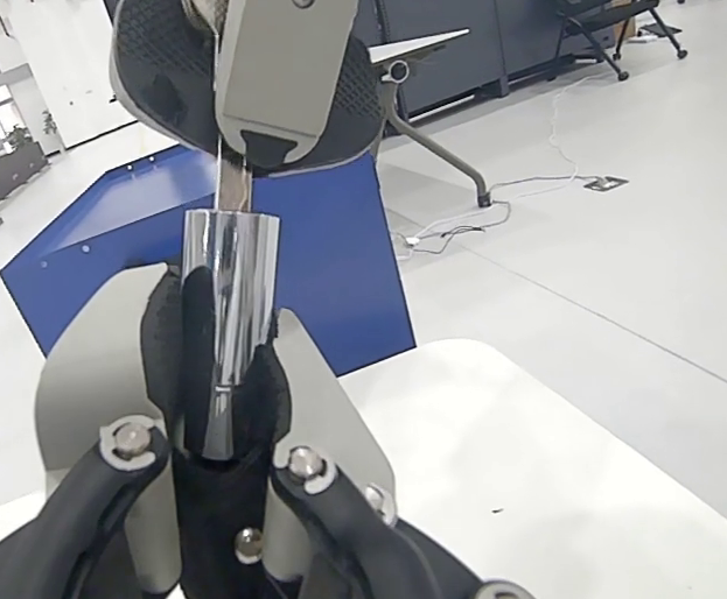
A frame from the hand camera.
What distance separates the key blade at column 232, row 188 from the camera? About 11.5 centimetres.
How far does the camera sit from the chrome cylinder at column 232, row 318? About 11.1 centimetres.
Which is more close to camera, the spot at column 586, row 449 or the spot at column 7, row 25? The spot at column 586, row 449.
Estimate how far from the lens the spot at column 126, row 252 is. About 55.4 centimetres.
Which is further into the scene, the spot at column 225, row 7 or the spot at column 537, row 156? The spot at column 537, row 156.
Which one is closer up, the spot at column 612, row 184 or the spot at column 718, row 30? The spot at column 612, row 184.
